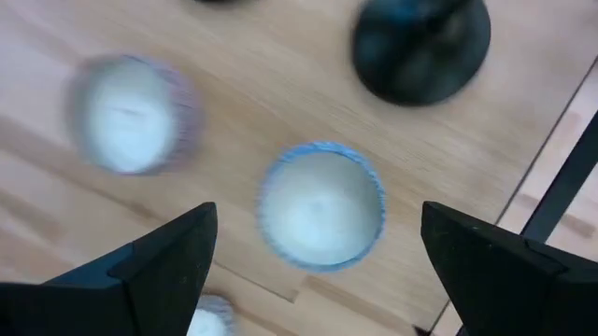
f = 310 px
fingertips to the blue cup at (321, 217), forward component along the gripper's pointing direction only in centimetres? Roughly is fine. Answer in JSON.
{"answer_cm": 3}
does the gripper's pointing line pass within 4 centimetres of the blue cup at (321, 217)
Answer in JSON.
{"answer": true}
